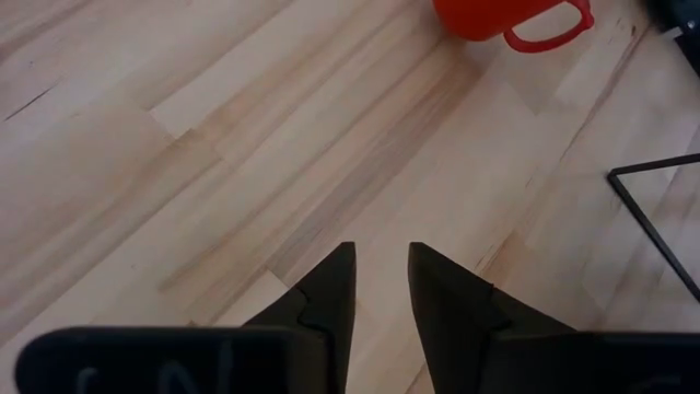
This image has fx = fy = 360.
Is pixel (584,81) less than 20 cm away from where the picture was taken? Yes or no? no
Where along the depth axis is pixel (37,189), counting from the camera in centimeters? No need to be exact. 19 cm
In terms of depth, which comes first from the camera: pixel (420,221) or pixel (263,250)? pixel (263,250)
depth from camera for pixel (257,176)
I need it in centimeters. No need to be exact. 23 cm
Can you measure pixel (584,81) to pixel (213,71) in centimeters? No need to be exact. 37 cm
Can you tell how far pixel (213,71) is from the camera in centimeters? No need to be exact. 23 cm
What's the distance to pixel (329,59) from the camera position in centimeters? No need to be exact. 26 cm
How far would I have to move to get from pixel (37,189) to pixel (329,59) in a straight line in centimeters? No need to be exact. 20 cm
